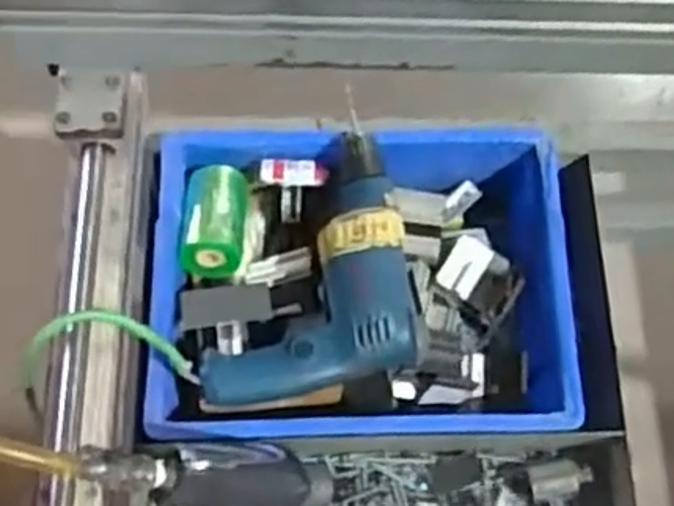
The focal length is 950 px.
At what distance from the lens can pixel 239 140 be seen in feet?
2.764

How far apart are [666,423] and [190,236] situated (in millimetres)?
894

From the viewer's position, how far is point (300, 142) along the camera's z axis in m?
0.840

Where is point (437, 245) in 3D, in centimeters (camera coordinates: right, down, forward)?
(8.8, -0.6, 82.8)

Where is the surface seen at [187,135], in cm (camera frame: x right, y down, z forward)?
(-13.2, -10.4, 84.0)

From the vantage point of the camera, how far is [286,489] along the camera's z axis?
717mm

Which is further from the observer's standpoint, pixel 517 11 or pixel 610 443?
pixel 610 443

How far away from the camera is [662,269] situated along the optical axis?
4.610ft

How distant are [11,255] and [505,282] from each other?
0.830m

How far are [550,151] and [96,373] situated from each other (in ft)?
1.427

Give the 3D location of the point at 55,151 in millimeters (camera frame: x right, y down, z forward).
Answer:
(-416, -150, 1409)

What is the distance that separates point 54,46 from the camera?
2.235 ft

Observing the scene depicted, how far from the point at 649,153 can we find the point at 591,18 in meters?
0.272

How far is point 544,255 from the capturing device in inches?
31.96

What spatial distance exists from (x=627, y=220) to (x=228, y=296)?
491 millimetres

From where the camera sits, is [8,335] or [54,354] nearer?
[54,354]

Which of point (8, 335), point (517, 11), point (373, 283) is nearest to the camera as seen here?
point (517, 11)

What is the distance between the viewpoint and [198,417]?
75.4cm

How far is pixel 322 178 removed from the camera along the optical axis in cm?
84.4

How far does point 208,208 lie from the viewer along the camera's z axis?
2.630 feet

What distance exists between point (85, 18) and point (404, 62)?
0.229 metres

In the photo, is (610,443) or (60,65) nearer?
(60,65)

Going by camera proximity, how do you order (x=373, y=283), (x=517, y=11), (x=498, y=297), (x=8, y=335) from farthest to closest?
(x=8, y=335) → (x=498, y=297) → (x=373, y=283) → (x=517, y=11)
